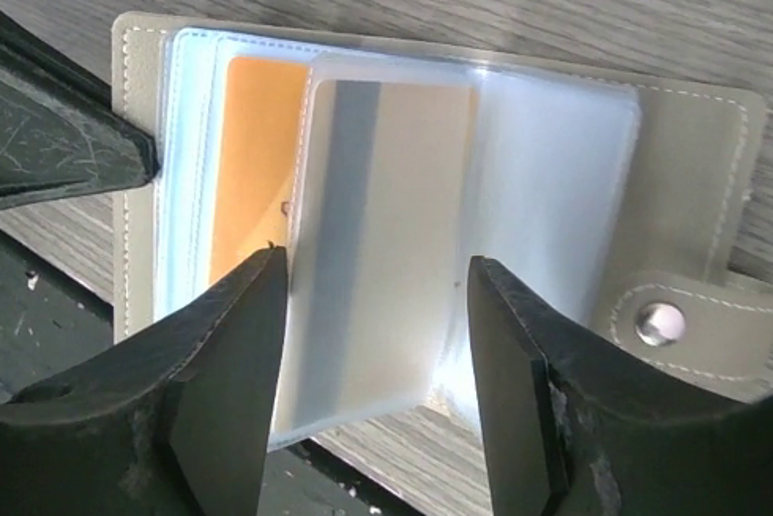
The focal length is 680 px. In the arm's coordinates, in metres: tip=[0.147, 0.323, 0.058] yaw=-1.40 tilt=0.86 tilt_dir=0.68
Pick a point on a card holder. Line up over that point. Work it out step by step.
Card holder: pixel (467, 153)
Where the gripper would land: (406, 256)
Offset right in the image ≈ 0.009 m
Offset up in the image ≈ 0.024 m
Image right, in the arm's axes = (cos(yaw), sin(yaw)) = (cos(-1.40), sin(-1.40)) = (0.170, -0.985)
Image up, in the arm's axes = (-sin(yaw), cos(yaw)) = (0.985, 0.170)
Move = offset right * image right + offset up * image up = 0.009 * (0.170, -0.985) + 0.024 * (0.985, 0.170) = (0.025, -0.005) m
Target = tip + move = (0.147, 0.323) + (0.025, -0.005) = (0.172, 0.318) m
Distance to move = sqrt(0.025^2 + (-0.005)^2) = 0.025 m
Lined up before the move (within 0.02 m)? 0.025 >= 0.02, so no
